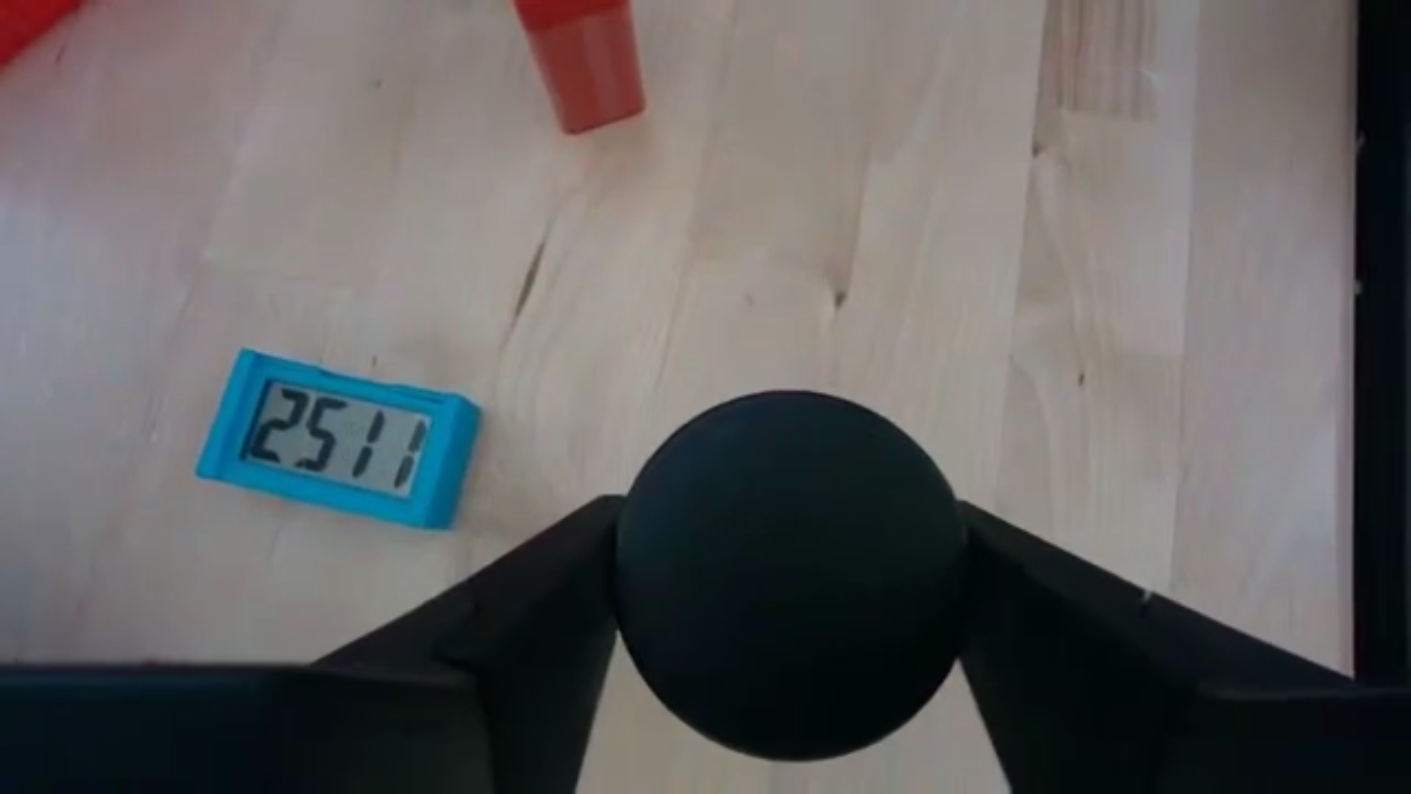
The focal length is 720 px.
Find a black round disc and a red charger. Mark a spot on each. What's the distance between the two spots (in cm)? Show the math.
Black round disc: at (790, 537), depth ≈ 8.7 cm
Red charger: at (605, 73), depth ≈ 19.3 cm
Difference across the image ≈ 11.3 cm
Depth difference = 19.3 - 8.7 = 10.6 cm
Total distance = √(difference across the image² + depth difference²) = √(11.3² + 10.6²) = 15.5 cm
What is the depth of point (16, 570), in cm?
19.0
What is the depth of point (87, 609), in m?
0.19
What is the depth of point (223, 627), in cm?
18.6
